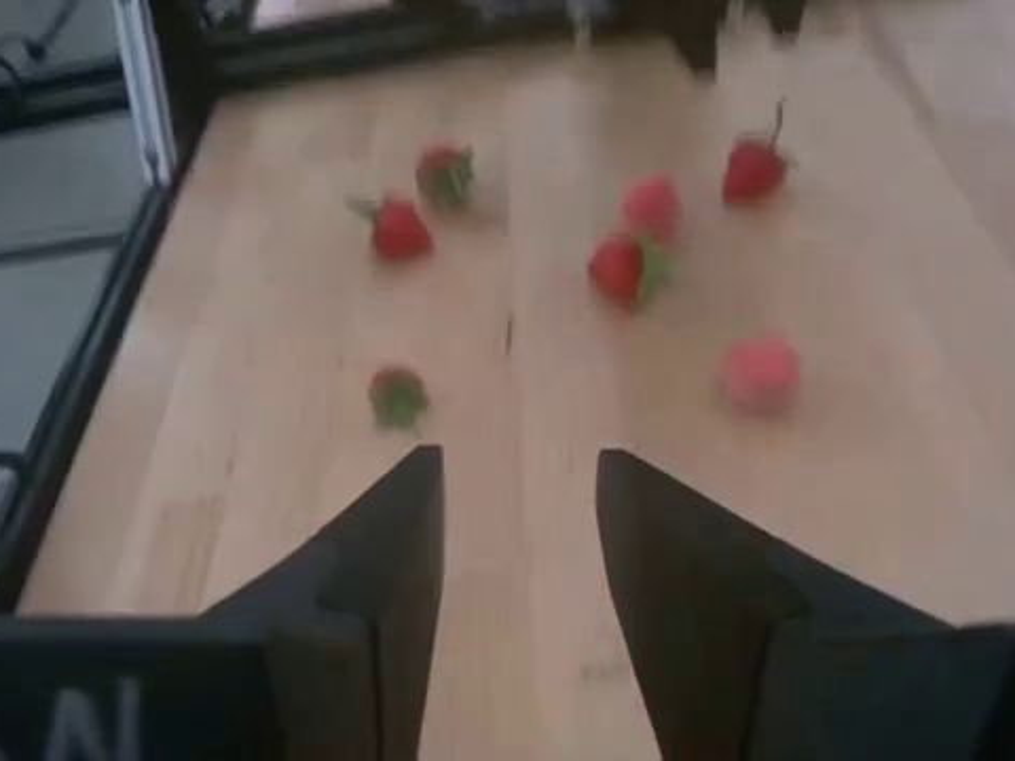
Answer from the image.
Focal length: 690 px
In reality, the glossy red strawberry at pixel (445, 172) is 0.034 metres wide.
